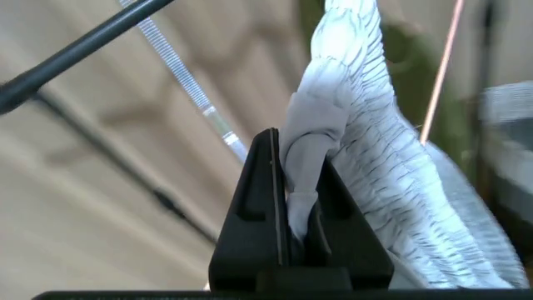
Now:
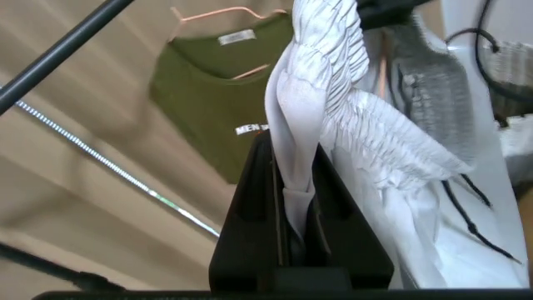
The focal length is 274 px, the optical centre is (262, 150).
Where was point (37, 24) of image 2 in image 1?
out of view
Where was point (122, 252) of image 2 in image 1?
[187, 173]
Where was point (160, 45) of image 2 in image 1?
out of view
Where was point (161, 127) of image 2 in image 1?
[252, 67]
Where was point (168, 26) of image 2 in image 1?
out of view
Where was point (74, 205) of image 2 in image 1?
[159, 120]
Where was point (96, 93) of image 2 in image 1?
[203, 17]
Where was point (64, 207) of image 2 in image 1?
[151, 120]
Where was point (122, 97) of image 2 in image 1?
[225, 26]
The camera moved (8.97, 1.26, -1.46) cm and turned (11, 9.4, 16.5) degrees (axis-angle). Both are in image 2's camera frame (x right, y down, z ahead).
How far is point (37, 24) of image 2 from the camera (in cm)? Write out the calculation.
Match in image 1: out of view, so can't triangulate
Depth ~ 52.8 cm
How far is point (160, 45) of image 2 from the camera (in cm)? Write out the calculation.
Match in image 1: out of view, so can't triangulate
Depth ~ 67.5 cm
